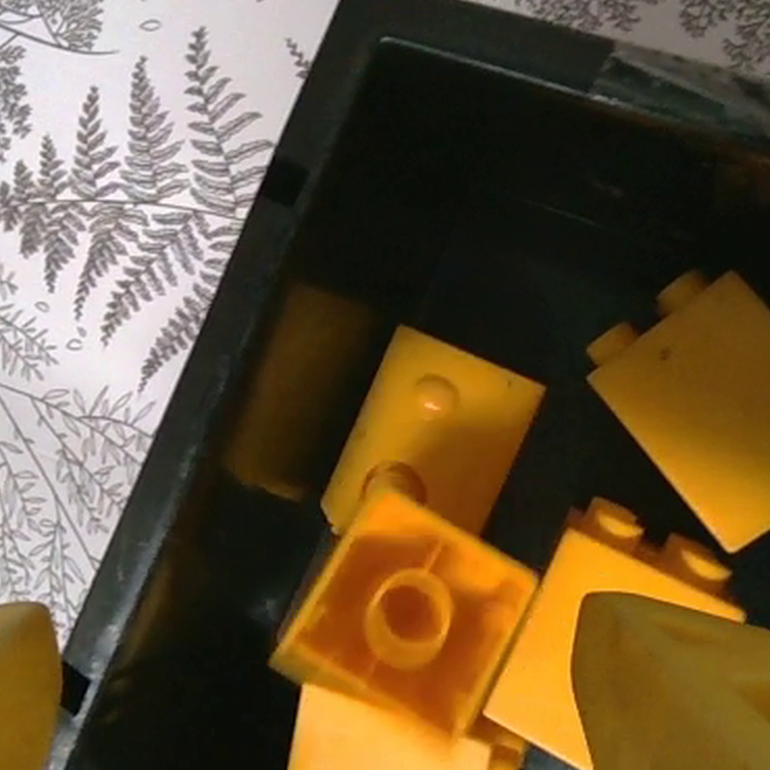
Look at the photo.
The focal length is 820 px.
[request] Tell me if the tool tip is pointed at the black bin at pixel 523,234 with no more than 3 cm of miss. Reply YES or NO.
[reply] NO
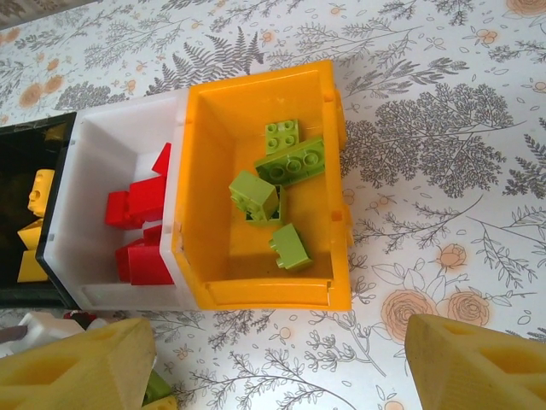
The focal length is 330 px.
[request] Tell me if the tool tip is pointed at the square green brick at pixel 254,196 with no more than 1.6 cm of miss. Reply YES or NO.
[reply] NO
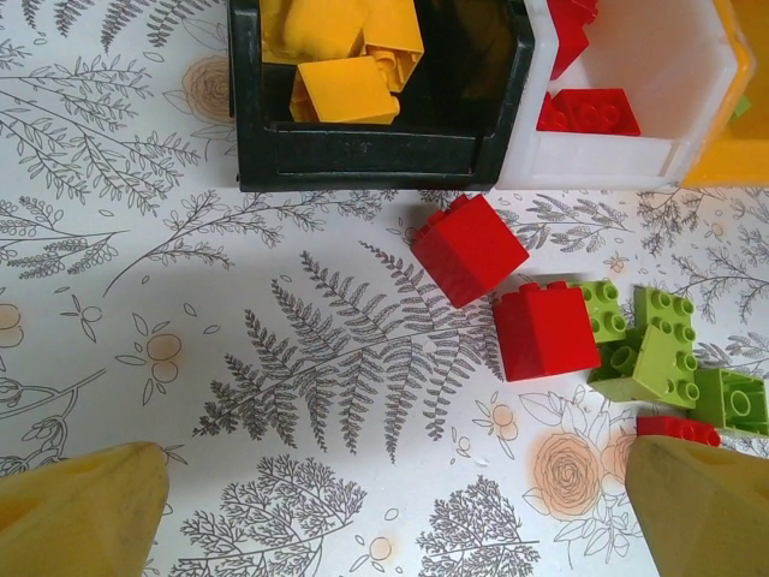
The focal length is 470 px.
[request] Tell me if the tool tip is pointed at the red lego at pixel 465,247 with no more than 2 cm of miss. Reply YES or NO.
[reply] NO
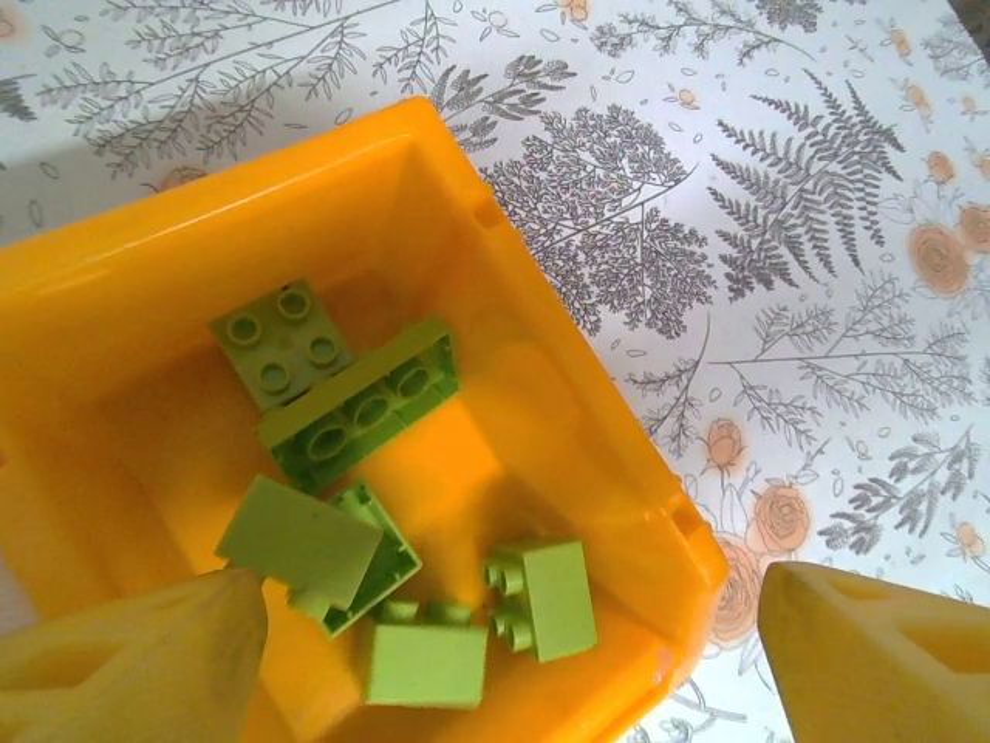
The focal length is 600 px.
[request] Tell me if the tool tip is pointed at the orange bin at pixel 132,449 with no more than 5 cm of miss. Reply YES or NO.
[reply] NO
